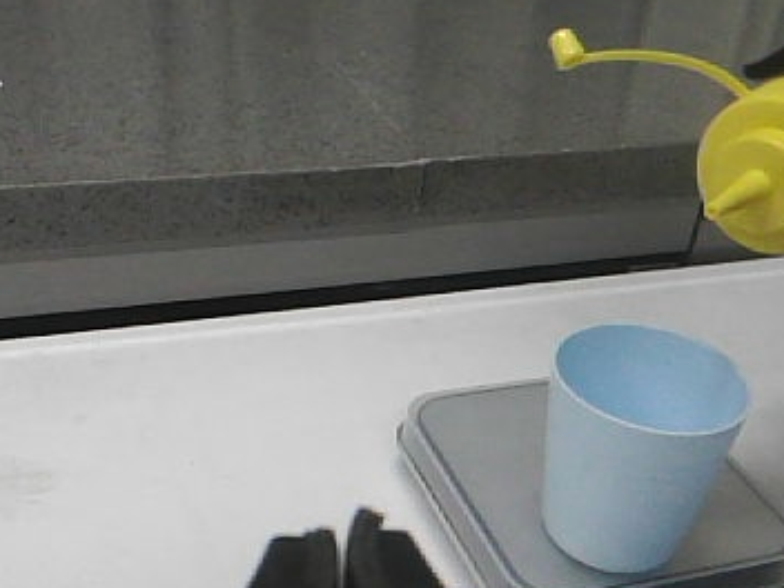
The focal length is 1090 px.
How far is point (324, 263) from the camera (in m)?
0.69
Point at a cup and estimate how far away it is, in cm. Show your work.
Location: (644, 399)
Opposite edges: (613, 570), (661, 330)
Apparent size = sqrt((661 - 613)**2 + (570 - 330)**2) = 245 px
True size ~ 10.1 cm
Depth = focal length * true size / apparent size = 1090 * 10.1 / 245 = 44.9 cm
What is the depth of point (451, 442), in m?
0.52
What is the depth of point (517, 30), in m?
0.90
